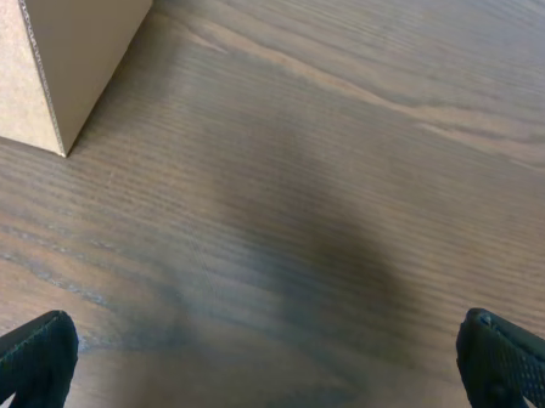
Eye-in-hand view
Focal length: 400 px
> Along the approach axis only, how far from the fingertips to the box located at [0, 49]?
3.1 inches or so.
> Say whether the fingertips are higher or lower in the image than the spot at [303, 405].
The fingertips are higher in the image.
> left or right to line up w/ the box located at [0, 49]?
The answer is left.
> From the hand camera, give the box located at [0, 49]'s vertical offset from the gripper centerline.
Jog 2.4 inches up.
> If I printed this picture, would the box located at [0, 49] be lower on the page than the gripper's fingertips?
No.
